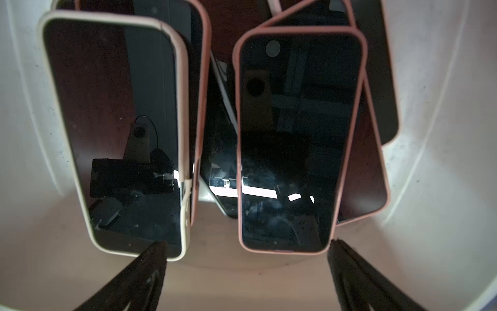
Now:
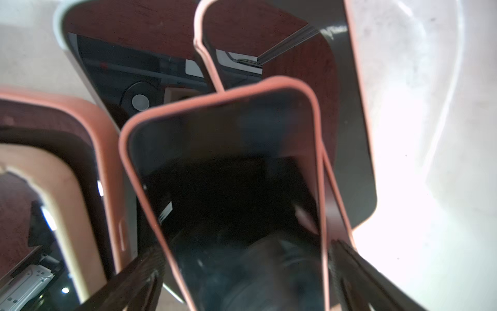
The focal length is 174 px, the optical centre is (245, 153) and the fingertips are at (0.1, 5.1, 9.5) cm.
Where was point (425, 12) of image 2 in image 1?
out of view
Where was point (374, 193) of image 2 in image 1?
[396, 117]
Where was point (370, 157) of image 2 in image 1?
[392, 84]
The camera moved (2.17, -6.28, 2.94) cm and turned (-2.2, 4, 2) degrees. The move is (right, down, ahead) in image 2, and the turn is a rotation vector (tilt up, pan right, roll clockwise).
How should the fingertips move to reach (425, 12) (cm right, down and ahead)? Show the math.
In image 1: out of view, so can't triangulate
Depth by eye ≈ 9.1 cm
Right of the camera ≈ 9.4 cm
Down from the camera ≈ -6.9 cm
Offset = (right, down, depth) − fingertips = (9.4, -6.9, 9.1) − (0.1, 5.1, 9.5) = (9.3, -12.0, -0.4) cm
Is that point where the fingertips would close? no
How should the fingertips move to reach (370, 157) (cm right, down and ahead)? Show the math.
In image 1: (392, 84)
Lens distortion: small, but non-square pixels can throw off triangulation
Depth by eye ≈ 11.7 cm
Right of the camera = (x − centre x) × depth / focal length = (370 − 245) × 11.7 / 174 = 8.4 cm
Down from the camera = (y − centre y) × depth / focal length = (157 − 153) × 11.7 / 174 = 0.3 cm
Offset = (right, down, depth) − fingertips = (8.4, 0.3, 11.7) − (0.1, 5.1, 9.5) = (8.3, -4.8, 2.2) cm
Is that point where the fingertips would close? no
